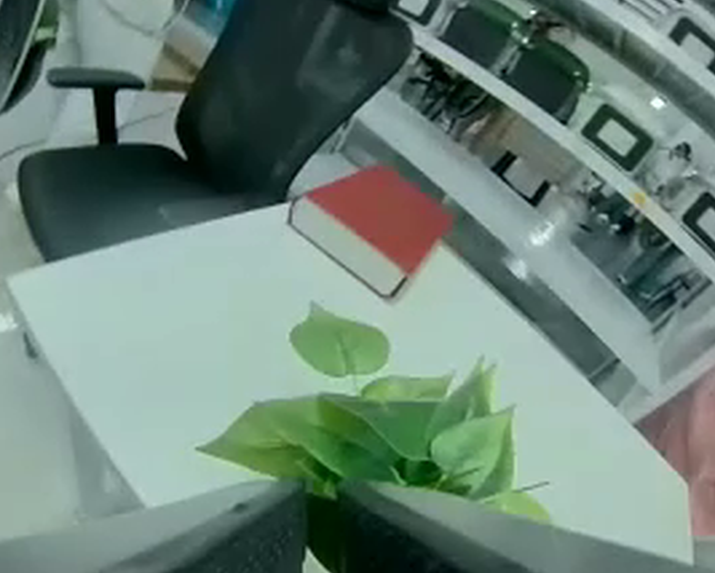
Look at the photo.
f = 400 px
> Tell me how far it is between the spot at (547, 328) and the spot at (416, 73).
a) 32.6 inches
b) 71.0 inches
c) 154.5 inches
c) 154.5 inches
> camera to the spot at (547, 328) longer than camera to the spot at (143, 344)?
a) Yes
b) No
a) Yes
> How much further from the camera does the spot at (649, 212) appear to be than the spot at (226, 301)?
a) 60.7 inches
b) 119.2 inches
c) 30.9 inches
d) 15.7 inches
c) 30.9 inches
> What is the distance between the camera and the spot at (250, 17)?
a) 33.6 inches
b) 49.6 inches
a) 33.6 inches
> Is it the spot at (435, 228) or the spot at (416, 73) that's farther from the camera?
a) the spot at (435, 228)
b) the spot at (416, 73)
b) the spot at (416, 73)
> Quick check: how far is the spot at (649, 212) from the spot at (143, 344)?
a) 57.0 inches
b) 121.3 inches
a) 57.0 inches
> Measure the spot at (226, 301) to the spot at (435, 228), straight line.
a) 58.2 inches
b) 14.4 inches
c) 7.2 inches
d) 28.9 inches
b) 14.4 inches
